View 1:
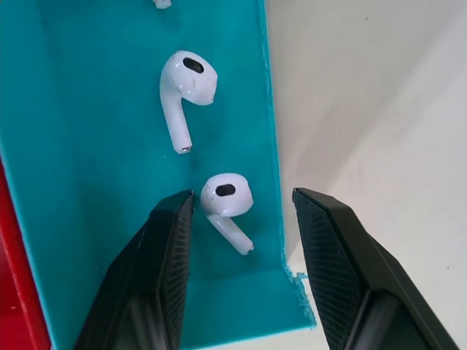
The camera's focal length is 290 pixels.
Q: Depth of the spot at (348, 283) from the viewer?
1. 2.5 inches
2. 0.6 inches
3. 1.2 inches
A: 1
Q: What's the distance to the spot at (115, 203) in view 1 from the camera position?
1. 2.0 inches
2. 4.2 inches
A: 2
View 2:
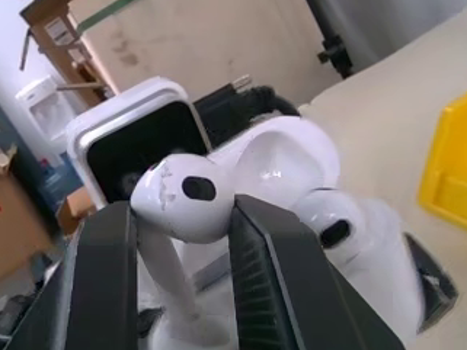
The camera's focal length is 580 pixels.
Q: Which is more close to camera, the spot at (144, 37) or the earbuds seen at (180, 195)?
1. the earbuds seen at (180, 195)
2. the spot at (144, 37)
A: 1
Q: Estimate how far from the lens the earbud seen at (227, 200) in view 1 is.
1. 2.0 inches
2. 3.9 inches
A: 2
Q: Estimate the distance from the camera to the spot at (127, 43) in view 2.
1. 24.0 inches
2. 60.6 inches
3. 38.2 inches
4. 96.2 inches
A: 3
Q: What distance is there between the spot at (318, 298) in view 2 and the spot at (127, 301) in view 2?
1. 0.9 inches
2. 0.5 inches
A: 1
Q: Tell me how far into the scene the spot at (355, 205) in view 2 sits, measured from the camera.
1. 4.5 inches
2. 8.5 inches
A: 1
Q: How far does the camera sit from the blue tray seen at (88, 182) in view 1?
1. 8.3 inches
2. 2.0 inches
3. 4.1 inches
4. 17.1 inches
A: 3
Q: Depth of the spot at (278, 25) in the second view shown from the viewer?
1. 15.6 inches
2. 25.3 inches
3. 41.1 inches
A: 3
